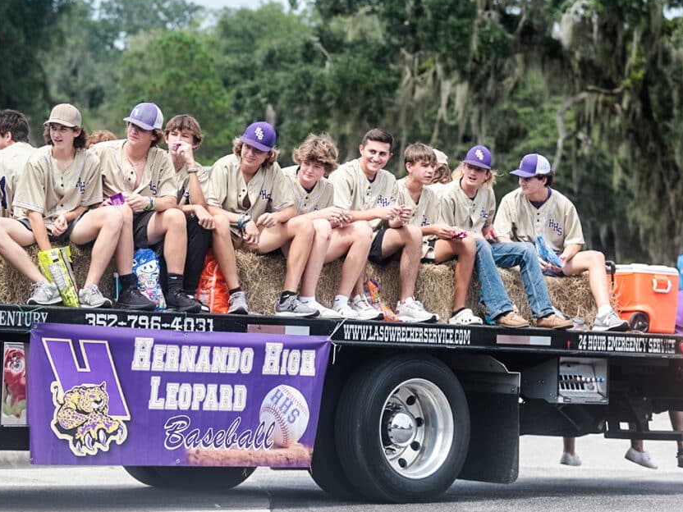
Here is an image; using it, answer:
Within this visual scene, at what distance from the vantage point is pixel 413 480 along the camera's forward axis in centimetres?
1018

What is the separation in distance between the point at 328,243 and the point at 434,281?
115cm

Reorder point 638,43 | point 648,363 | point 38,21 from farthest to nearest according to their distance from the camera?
point 38,21 → point 638,43 → point 648,363

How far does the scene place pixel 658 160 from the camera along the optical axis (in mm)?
30358

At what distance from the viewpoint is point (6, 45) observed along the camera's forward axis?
1670 inches

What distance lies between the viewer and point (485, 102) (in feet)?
96.6

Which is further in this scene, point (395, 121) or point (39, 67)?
point (39, 67)

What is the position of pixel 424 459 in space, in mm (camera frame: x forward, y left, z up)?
(10376, -617, -1511)

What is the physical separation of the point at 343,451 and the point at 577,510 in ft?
5.77

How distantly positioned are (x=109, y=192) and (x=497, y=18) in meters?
19.8

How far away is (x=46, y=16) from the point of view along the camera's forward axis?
43.2 metres

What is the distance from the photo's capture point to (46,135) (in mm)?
9467

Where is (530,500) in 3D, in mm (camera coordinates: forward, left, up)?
(10966, -1480, -1911)

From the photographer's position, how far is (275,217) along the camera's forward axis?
10.1m

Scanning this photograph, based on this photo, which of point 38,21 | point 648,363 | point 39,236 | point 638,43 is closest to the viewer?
point 39,236

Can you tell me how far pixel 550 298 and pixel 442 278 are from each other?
121 cm

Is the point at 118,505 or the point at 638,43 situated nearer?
the point at 118,505

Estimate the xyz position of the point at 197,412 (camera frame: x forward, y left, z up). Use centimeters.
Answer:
(923, 95, -103)

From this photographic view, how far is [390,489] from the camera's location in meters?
10.0

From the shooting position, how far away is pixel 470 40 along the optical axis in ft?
90.5

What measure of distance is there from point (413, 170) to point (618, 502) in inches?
121

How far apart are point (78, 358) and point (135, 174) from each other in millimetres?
1625

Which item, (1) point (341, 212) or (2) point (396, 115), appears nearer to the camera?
(1) point (341, 212)
